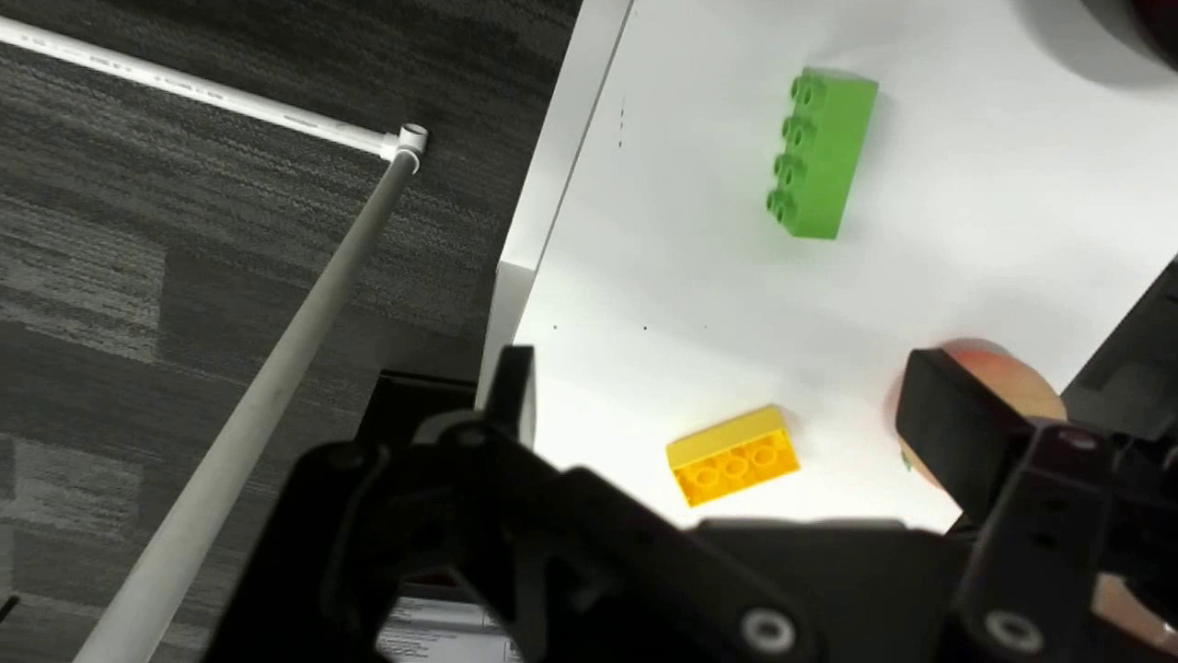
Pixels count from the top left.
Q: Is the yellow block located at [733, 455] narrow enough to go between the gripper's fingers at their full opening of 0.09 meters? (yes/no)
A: yes
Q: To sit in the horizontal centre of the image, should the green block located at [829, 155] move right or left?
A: left
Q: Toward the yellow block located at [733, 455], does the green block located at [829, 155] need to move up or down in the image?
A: down
